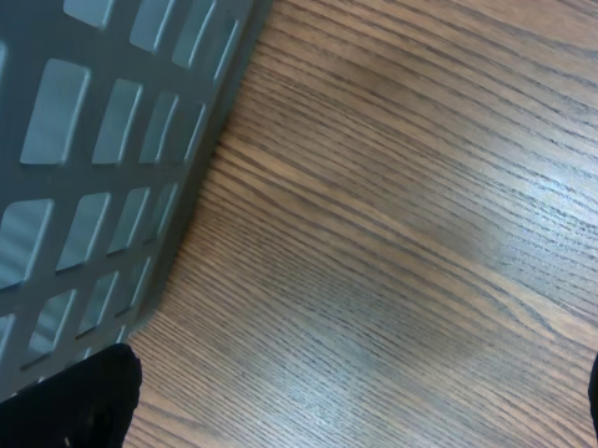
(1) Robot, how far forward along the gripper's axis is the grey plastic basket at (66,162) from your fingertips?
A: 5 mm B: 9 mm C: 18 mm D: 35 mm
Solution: D: 35 mm
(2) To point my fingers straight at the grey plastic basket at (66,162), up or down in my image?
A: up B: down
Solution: A: up
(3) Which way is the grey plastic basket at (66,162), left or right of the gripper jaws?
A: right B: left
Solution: B: left
